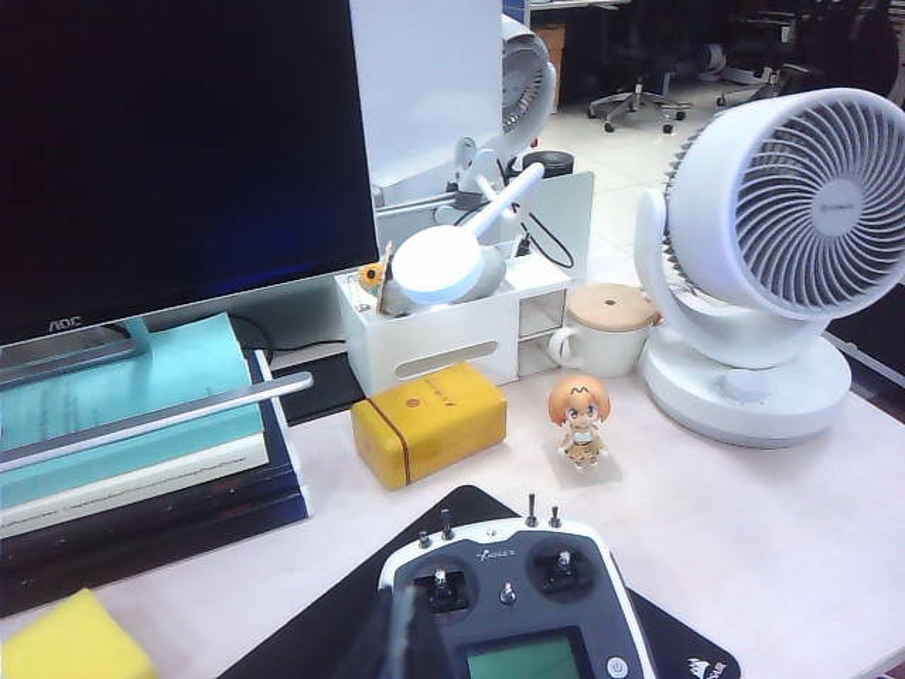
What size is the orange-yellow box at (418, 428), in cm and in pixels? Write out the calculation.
True size ≈ 15.3 cm
Opposite edges: (359, 453), (503, 393)
Size in the image = √((503 - 359)² + (453 - 393)²) = 156 px
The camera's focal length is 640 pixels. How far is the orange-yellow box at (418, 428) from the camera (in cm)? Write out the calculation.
Distance = focal length × true size / size in the image = 640 × 15.3 / 156 = 62.8 cm
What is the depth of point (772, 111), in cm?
52.5
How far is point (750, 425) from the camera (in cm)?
62.7
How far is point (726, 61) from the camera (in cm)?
463.2
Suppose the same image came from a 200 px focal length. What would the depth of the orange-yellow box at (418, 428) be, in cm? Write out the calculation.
Distance = focal length × true size / size in the image = 200 × 15.3 / 156 = 19.6 cm
